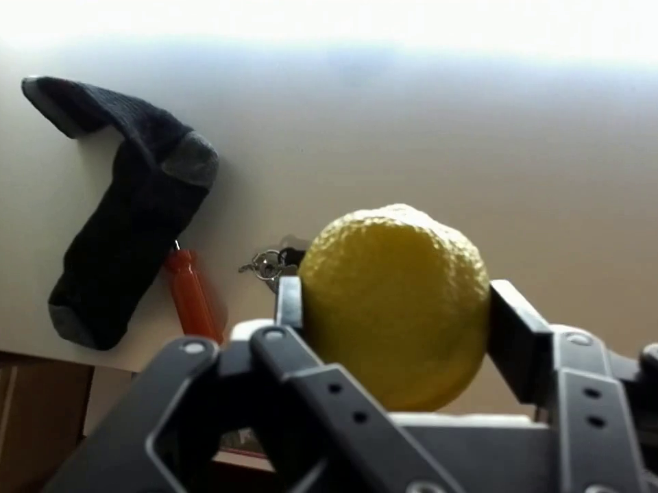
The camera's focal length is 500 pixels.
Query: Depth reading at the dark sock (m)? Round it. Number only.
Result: 0.41
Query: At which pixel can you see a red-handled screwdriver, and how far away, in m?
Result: x=191, y=292, 0.41 m
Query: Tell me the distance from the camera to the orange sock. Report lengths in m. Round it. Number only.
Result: No orange sock visible
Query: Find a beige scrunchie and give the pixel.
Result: No beige scrunchie in this image
